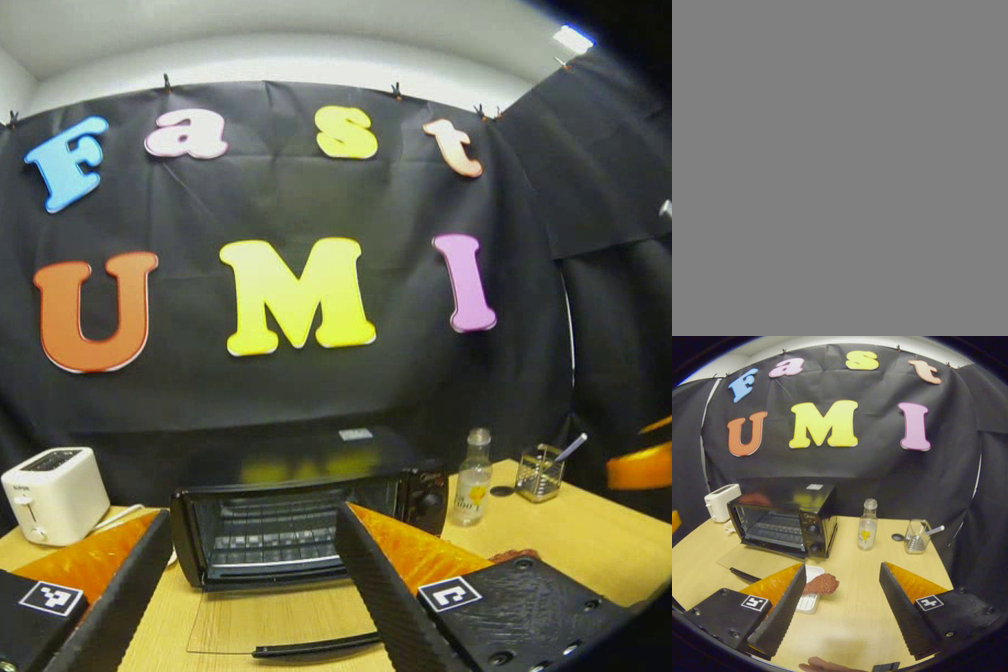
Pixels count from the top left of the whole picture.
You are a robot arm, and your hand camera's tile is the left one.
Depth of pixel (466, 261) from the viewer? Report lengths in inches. About 36.1 in
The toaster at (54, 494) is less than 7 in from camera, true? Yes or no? No
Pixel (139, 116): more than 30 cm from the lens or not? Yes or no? Yes
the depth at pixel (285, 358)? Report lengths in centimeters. About 75.3 cm
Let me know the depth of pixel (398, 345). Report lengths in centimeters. About 82.7 cm
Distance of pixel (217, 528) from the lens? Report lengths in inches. About 16.8 in
